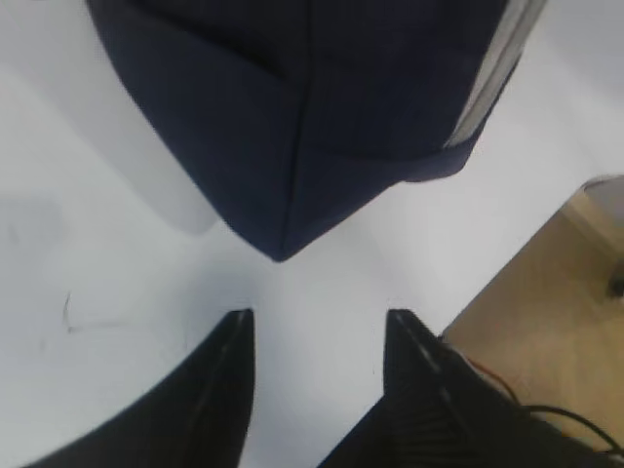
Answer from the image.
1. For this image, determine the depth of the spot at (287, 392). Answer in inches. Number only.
11
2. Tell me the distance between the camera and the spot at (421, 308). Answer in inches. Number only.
12
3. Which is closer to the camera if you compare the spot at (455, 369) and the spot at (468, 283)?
spot at (455, 369)
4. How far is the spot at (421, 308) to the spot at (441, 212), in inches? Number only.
3
